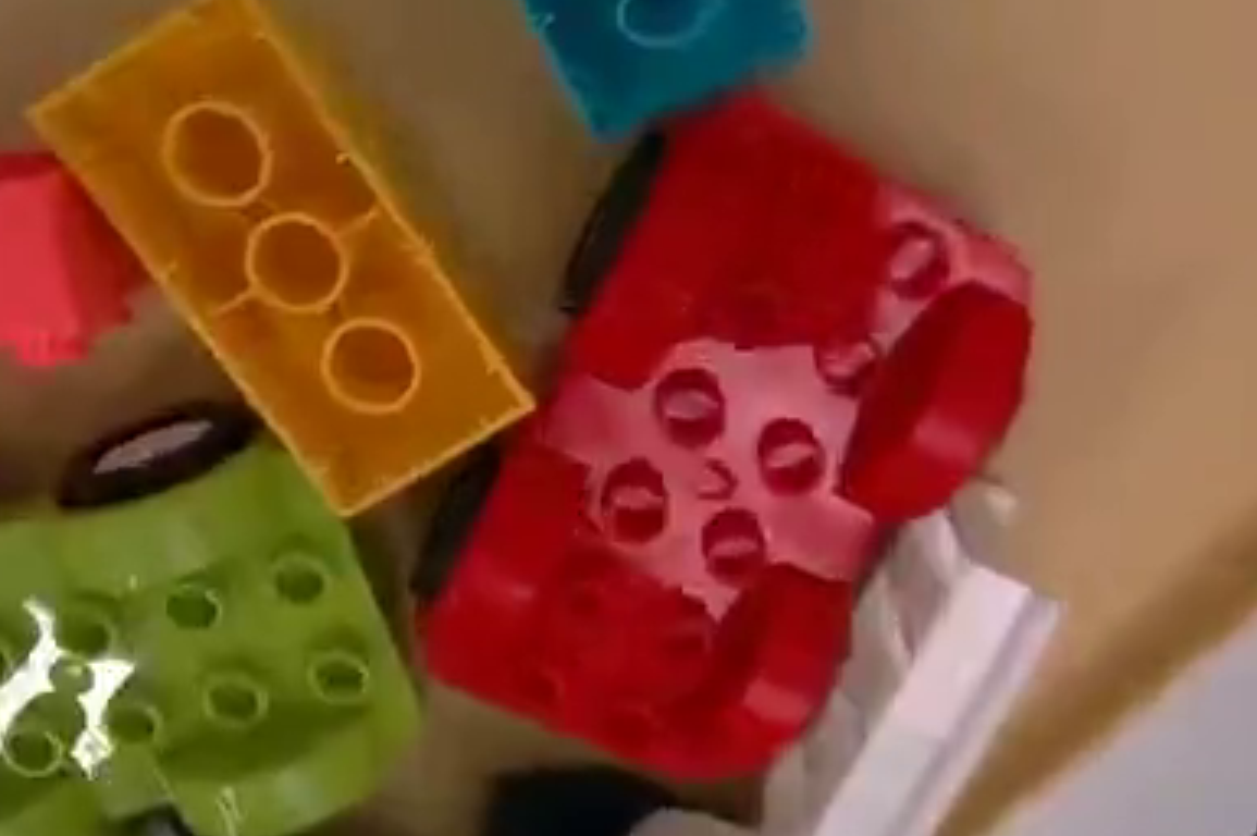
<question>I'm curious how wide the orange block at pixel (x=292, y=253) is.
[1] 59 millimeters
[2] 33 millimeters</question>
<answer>2</answer>
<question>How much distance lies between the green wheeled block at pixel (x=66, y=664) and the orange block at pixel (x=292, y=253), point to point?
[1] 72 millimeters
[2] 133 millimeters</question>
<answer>1</answer>
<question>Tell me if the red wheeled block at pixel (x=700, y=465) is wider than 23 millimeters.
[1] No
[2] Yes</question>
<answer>2</answer>
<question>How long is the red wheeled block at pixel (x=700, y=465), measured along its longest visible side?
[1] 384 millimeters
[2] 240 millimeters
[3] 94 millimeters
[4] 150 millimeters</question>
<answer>3</answer>
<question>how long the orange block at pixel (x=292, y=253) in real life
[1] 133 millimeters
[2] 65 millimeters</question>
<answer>2</answer>
